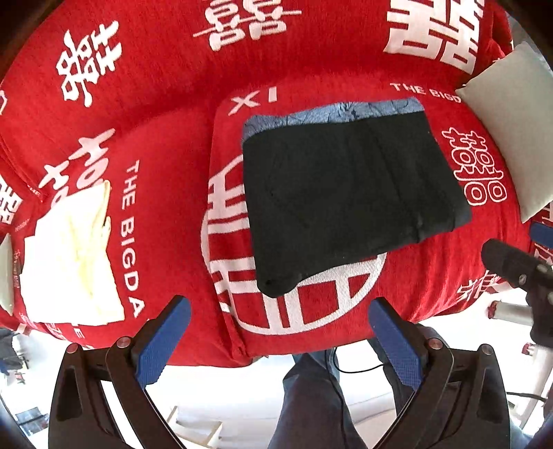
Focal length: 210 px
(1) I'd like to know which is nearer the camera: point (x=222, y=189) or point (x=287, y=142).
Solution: Pretty sure it's point (x=287, y=142).
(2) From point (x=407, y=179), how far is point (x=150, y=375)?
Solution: Straight line: 10.6 inches.
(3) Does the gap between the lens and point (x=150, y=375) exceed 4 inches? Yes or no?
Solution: no
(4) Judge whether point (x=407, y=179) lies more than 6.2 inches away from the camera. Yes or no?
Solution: yes
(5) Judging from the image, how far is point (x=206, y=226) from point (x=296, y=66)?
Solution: Close to 13.5 inches.
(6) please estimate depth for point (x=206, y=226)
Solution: About 12.1 inches.
